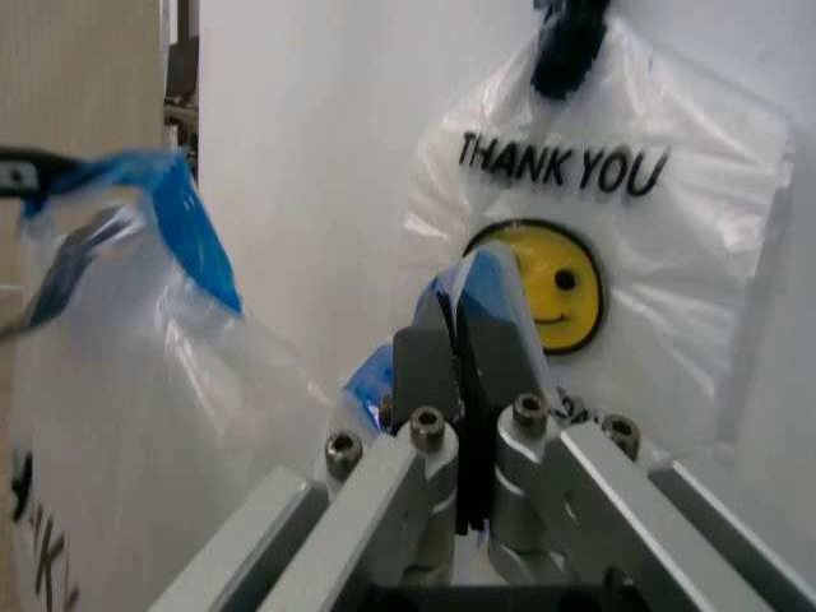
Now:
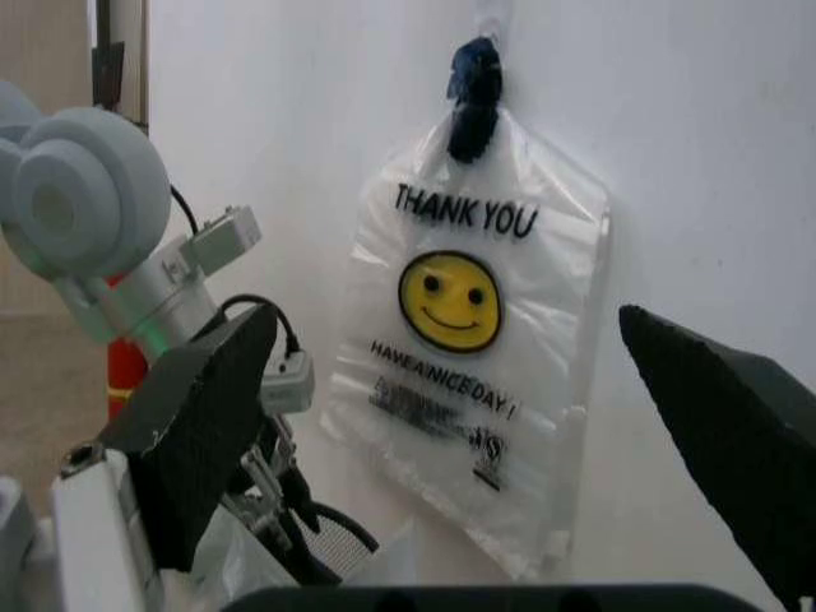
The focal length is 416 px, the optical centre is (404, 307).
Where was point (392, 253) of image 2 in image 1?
[453, 222]
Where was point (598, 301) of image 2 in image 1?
[766, 287]
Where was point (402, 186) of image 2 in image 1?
[468, 136]
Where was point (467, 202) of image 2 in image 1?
[556, 152]
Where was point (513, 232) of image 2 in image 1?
[625, 190]
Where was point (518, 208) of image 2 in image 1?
[635, 155]
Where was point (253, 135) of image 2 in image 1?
[298, 94]
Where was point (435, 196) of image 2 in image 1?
[512, 147]
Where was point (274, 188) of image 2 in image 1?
[319, 152]
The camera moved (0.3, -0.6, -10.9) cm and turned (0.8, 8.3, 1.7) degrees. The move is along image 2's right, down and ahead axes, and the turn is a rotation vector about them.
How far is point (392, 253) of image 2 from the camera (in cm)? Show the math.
Match in image 1: (453, 222)
Lens distortion: small, but non-square pixels can throw off triangulation
Depth: about 51.8 cm
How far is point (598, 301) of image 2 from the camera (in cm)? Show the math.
Match in image 1: (766, 287)
Lens distortion: small
Corrected for the turn = (766, 287) rotated by (-0.8, -8.3, -1.7) degrees = (671, 286)
Shift in x = 671 - 598 = 73 px
Pixels from centre = 671 - 404 = 267 px
Depth = (focal length * move right - pixels from centre * move ahead) / shift = (416 * 0.3 - 267 * (-10.9)) / 73 = (124.8 - (-2910.3)) / 73 = 3035.1 / 73 = 41.6 cm
